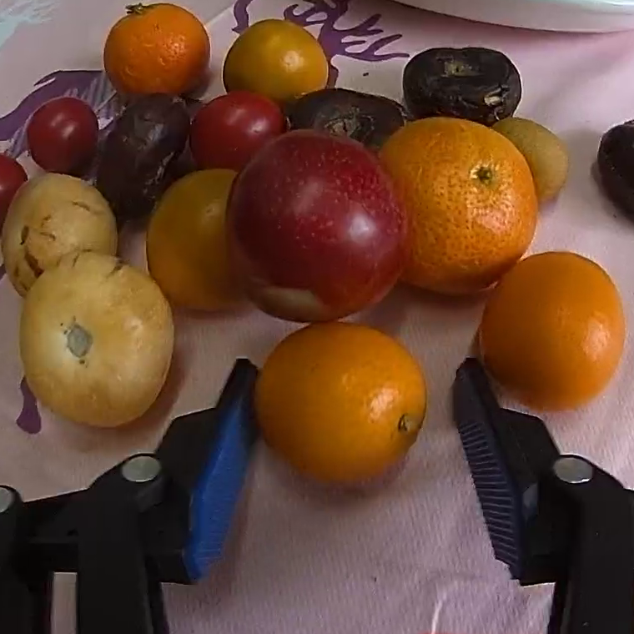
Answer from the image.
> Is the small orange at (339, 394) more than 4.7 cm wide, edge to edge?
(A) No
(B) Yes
(A) No
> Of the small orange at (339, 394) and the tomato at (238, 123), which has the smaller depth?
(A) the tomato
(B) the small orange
(B) the small orange
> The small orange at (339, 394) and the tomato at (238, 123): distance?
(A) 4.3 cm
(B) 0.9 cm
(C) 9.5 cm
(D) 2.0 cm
(C) 9.5 cm
